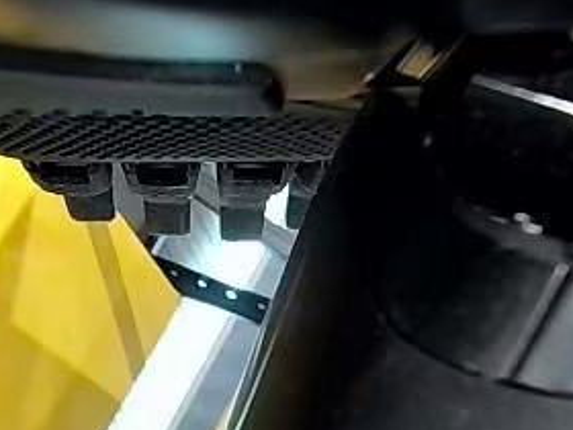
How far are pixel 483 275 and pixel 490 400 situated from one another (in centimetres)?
1.3

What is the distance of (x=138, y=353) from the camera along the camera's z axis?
0.827m

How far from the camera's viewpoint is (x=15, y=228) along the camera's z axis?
58.7cm

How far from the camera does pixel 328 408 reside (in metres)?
0.062

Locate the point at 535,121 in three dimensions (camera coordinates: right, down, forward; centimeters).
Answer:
(2.2, -0.8, 5.8)

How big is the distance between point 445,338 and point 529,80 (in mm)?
24

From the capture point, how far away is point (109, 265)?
0.710 metres

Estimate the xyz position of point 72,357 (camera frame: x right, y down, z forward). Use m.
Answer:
(-0.259, 0.173, 0.713)

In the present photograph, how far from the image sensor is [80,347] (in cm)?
72.1

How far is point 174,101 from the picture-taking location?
0.210ft

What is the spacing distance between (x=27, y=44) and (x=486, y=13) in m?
0.040

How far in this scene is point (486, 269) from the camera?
2.17 inches

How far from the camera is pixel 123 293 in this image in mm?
751

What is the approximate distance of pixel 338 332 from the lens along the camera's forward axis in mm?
61

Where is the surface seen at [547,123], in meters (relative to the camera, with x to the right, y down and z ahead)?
(0.023, -0.008, 0.058)

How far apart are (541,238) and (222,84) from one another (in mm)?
32
